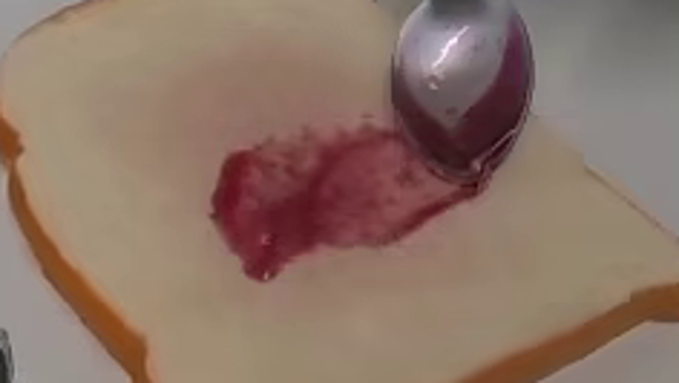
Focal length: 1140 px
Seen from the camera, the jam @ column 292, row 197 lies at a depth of 22.5 centimeters.
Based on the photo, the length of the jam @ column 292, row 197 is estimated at 4.5 centimeters.
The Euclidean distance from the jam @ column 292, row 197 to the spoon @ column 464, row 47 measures 4.5 centimeters.
